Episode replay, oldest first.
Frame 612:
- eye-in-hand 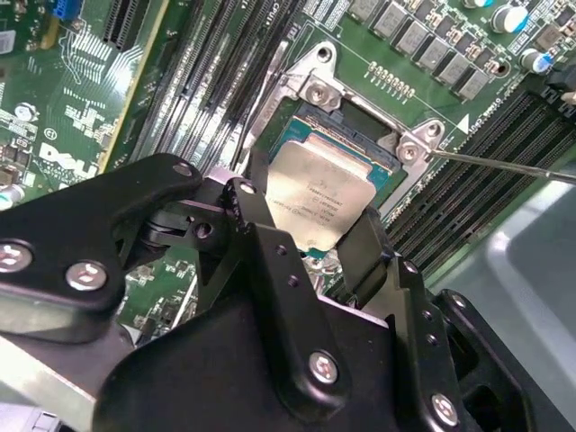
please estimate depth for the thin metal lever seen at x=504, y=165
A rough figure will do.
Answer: 12 cm
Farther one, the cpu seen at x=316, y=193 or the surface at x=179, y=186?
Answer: the cpu seen at x=316, y=193
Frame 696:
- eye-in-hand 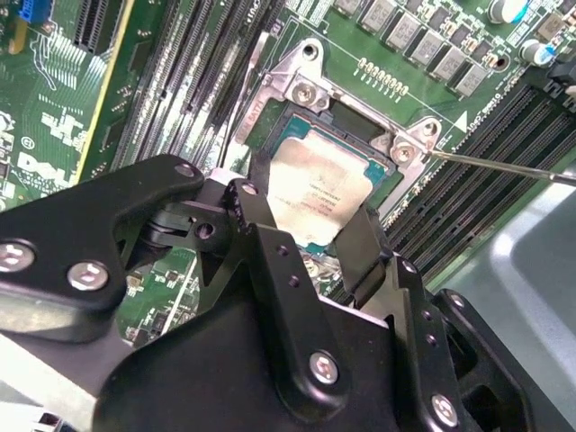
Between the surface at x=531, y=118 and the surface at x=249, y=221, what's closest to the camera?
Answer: the surface at x=249, y=221
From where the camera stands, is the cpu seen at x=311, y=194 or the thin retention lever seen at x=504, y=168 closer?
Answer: the thin retention lever
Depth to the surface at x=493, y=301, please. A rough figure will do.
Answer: 16 cm
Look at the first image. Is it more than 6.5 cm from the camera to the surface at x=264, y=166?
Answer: yes
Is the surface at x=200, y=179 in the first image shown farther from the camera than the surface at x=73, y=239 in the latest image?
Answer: yes
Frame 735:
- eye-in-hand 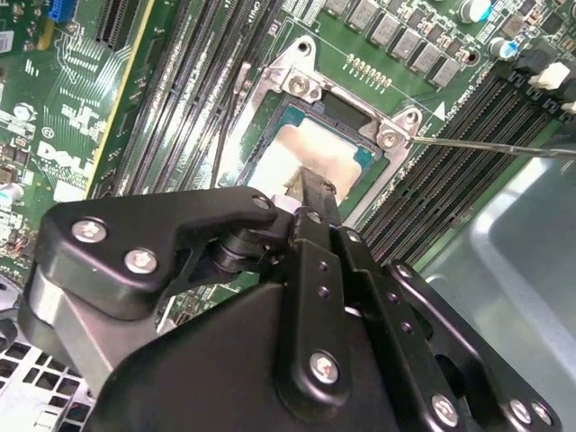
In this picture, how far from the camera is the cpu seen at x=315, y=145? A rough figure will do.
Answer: 16 cm
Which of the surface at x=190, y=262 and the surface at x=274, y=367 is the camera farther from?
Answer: the surface at x=190, y=262
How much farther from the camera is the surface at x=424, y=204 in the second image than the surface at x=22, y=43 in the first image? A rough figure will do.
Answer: 4 cm
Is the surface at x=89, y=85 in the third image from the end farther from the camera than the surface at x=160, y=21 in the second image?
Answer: yes
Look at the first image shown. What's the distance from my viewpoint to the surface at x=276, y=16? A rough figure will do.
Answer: 13 cm
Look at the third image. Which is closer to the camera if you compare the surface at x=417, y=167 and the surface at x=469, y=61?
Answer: the surface at x=469, y=61
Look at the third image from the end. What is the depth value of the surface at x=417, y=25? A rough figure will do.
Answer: 12 cm
